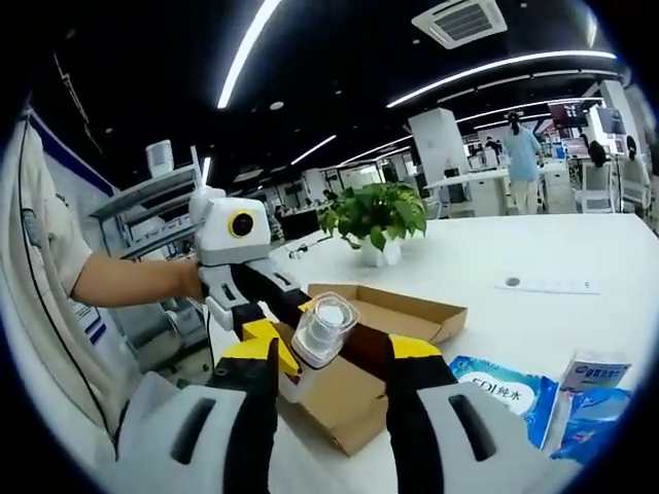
Please compare the point at column 258, row 324 and the point at column 459, row 209 and say which is nearer to the camera.
A. the point at column 459, row 209 B. the point at column 258, row 324

B

How far does the camera sit from the point at column 198, row 378?
A. 0.92 m B. 1.34 m C. 0.64 m D. 0.44 m

B

Please compare the point at column 231, row 105 and the point at column 318, row 178 and say which is nearer to the camera.
A. the point at column 318, row 178 B. the point at column 231, row 105

B

does the point at column 332, row 347 sit closer to the lens than the point at column 203, row 99 does
A. Yes B. No

A

